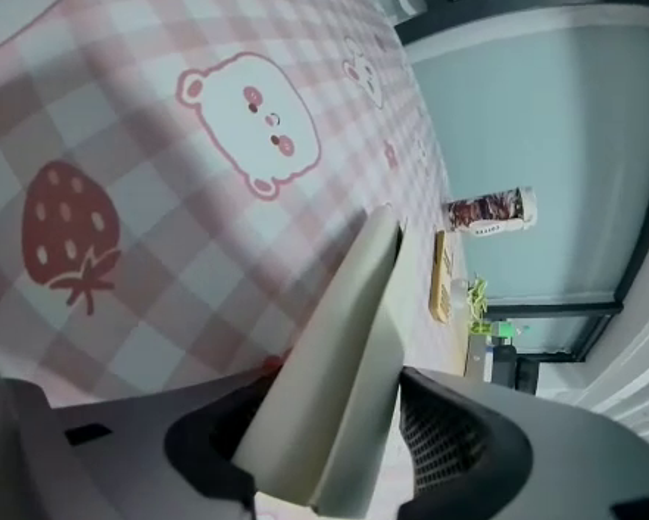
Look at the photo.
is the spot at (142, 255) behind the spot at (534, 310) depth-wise No
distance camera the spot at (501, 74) ~19.4 inches
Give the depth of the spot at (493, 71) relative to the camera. ~19.6 inches
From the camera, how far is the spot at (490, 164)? ~28.8 inches
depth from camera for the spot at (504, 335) ~26.5 inches
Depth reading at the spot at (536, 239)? ~33.5 inches
